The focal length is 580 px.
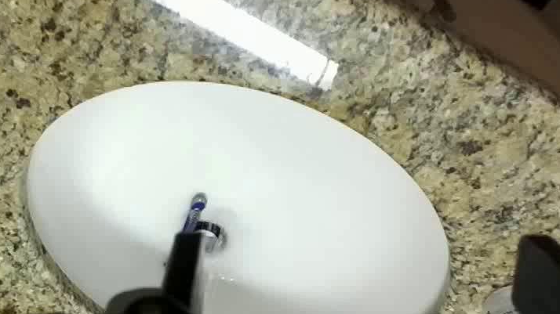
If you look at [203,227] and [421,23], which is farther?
[203,227]

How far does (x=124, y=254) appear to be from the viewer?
557mm

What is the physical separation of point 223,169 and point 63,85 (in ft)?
0.472

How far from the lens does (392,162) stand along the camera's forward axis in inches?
18.41

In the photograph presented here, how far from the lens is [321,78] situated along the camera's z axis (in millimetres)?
430

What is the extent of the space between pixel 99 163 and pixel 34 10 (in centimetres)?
13.6

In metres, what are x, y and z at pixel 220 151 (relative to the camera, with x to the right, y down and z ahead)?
(-0.049, -0.004, 0.473)

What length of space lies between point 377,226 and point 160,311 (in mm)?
412

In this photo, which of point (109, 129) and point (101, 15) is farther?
point (109, 129)

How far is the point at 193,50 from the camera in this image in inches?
16.68

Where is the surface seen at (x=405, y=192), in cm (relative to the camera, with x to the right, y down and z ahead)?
(10.4, 3.0, 48.3)

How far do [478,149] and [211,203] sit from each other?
0.739 ft

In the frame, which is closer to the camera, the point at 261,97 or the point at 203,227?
the point at 261,97

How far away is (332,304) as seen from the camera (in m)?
0.569

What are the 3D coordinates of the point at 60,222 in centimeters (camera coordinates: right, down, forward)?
(-20.9, 6.3, 53.8)

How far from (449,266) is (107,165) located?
31.7 cm

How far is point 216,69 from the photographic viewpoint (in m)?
0.431

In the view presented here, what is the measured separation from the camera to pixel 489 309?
54.3cm

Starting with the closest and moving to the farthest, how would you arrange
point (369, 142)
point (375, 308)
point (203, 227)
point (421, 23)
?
point (421, 23), point (369, 142), point (203, 227), point (375, 308)

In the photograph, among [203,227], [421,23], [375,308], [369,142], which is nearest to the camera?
[421,23]

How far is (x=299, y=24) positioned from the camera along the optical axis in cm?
40.8

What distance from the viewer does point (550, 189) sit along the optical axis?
47.3 cm

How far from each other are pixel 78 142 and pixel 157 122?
0.074 metres
